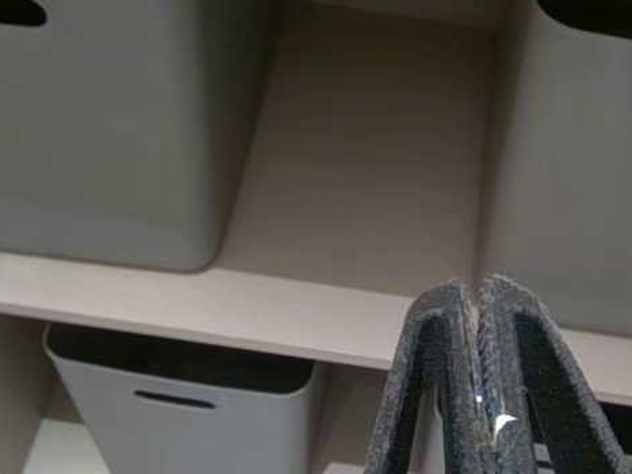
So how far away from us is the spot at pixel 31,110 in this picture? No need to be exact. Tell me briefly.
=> Roughly 62 centimeters from the viewpoint.
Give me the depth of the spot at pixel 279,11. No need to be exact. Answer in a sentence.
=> I'd say 99 centimeters.
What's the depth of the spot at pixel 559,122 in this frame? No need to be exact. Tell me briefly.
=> Roughly 55 centimeters from the viewpoint.
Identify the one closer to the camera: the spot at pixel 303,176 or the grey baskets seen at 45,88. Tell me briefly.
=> Closer: the grey baskets seen at 45,88
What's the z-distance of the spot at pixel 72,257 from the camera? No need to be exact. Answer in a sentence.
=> I'd say 76 centimeters.
